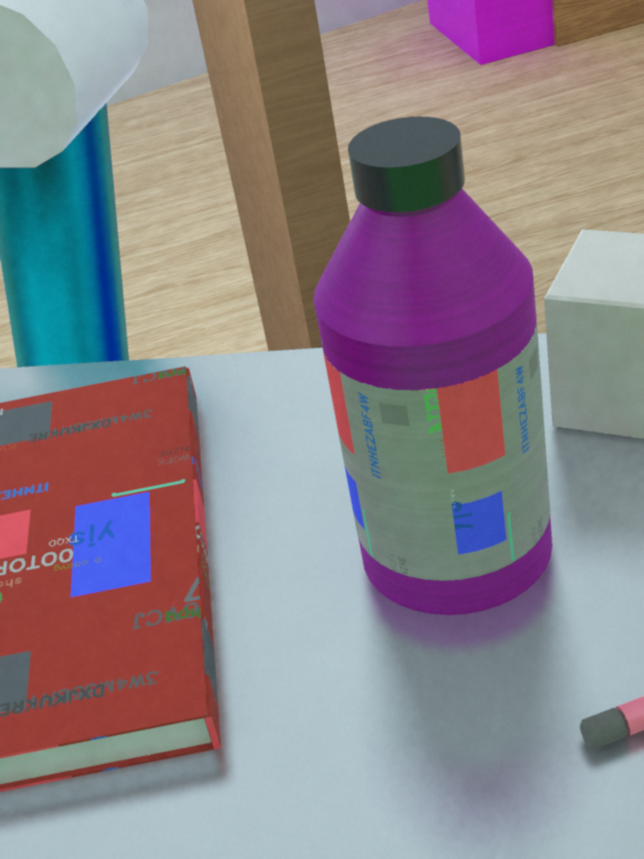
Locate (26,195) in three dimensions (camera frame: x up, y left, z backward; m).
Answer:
(0.099, 0.125, -0.559)

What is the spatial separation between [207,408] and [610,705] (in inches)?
8.38

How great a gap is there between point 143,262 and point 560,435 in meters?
2.455

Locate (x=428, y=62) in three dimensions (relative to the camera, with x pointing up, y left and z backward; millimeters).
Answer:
(968, -282, -3495)

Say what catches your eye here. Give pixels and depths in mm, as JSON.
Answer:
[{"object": "bottle", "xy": [435, 379], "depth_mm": 358}]

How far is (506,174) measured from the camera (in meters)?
2.922

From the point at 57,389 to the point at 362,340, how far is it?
0.228 meters

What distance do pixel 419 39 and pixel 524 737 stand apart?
3.468 meters

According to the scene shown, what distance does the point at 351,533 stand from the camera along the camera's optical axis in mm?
449

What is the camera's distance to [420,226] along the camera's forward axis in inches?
13.73

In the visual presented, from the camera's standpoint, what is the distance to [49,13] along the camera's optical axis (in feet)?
1.655

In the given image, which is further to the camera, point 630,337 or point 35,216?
point 35,216

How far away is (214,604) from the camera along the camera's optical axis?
1.417ft

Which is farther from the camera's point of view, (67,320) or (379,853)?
(67,320)

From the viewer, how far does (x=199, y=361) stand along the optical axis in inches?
21.66

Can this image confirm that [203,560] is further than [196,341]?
No

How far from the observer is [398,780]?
364mm

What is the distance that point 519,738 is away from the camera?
1.212ft
